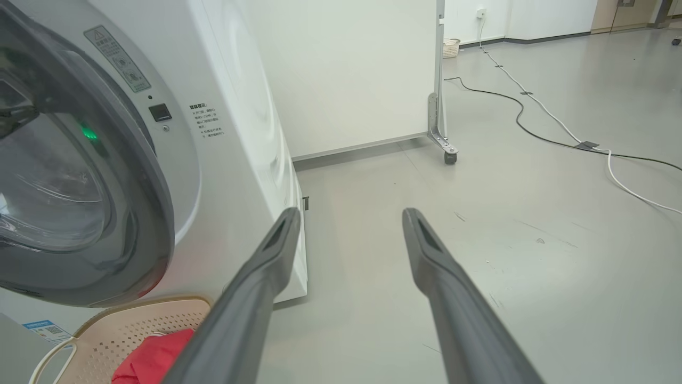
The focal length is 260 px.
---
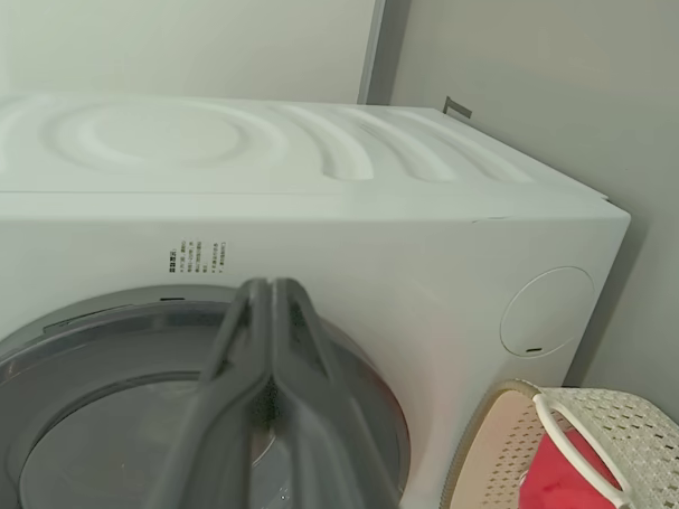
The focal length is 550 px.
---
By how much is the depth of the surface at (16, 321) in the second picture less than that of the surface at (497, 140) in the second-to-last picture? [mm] 644 mm
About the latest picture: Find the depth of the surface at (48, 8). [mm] 742 mm
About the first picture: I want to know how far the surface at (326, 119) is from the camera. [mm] 924 mm
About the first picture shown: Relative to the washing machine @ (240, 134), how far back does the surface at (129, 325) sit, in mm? 126 mm
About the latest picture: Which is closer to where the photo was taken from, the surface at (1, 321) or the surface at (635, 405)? the surface at (1, 321)
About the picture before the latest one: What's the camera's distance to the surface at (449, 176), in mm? 861 mm
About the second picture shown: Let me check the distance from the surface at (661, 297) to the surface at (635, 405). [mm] 110 mm
